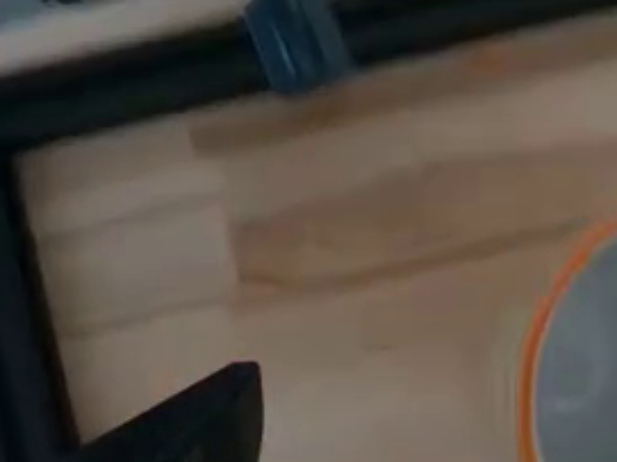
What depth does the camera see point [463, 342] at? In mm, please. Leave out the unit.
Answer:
225
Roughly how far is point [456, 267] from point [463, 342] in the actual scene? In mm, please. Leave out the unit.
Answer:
24
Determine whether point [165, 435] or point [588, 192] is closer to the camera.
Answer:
point [165, 435]
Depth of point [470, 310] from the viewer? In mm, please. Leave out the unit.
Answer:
226
